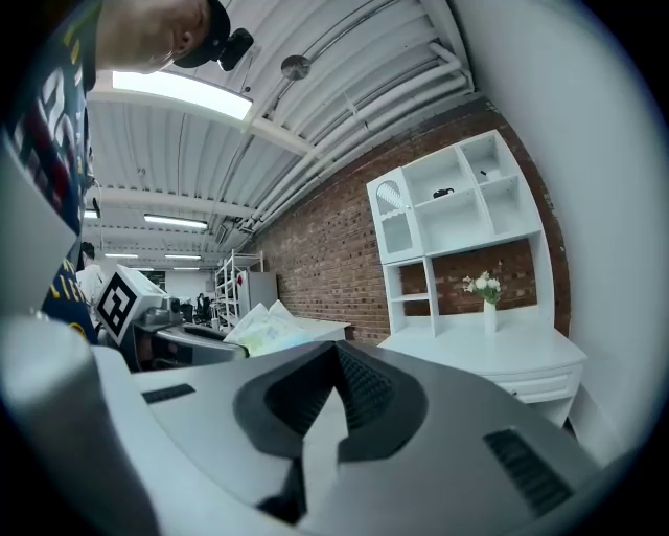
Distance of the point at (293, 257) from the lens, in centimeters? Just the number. 245.2
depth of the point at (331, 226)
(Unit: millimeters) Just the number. 1911
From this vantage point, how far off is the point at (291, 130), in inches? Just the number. 60.3
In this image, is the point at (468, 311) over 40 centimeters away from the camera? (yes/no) yes
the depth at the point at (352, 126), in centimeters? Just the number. 119.1
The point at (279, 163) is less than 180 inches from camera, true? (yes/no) yes
